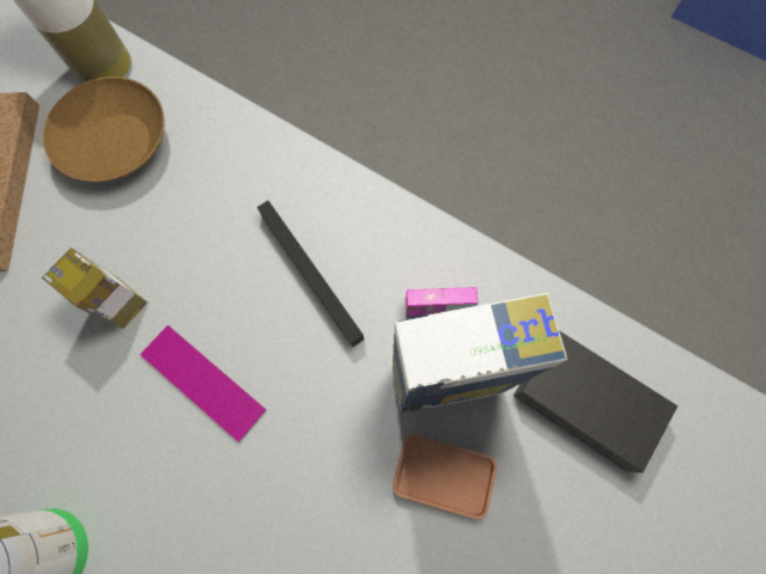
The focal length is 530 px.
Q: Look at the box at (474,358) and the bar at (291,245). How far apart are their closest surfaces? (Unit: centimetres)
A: about 3.2 cm
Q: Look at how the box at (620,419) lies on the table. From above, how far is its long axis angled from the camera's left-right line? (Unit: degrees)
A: about 35 deg
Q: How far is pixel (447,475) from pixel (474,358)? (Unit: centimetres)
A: about 16.8 cm
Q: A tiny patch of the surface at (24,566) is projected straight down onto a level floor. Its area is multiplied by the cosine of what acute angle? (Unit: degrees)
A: about 90 deg
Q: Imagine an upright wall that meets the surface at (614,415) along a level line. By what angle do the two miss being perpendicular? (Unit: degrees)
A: about 0 deg
